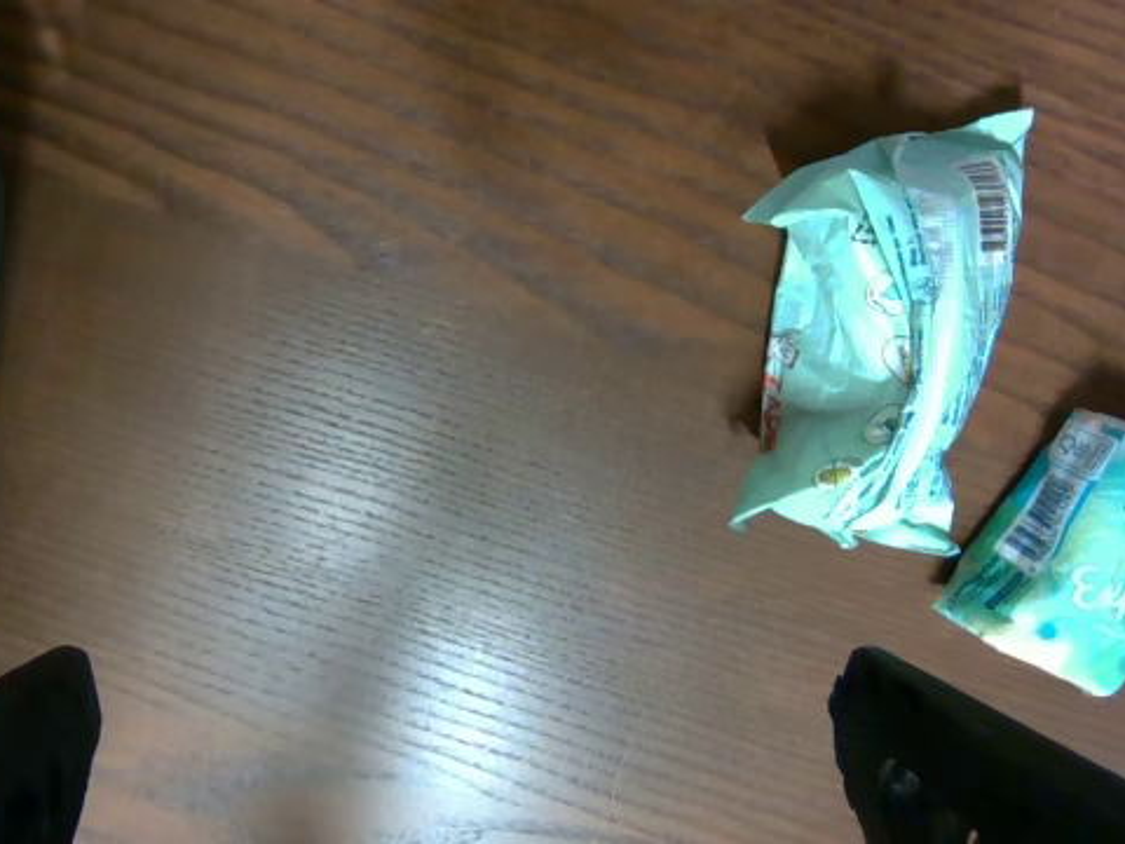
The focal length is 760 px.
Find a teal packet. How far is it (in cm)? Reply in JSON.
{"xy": [901, 214], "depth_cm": 18.2}
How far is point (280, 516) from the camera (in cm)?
26.1
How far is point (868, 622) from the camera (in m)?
0.258
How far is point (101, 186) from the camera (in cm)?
23.2
